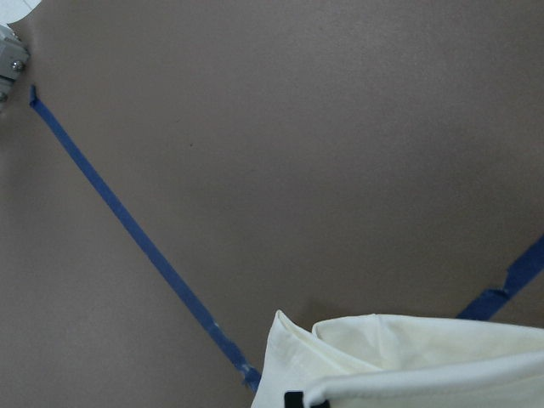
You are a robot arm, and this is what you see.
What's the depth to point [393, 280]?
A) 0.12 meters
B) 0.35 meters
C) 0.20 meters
C
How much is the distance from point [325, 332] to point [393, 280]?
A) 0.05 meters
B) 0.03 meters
A
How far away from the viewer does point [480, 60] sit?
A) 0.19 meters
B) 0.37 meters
A
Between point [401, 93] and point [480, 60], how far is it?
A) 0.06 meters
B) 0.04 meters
B
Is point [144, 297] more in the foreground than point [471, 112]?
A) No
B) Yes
A
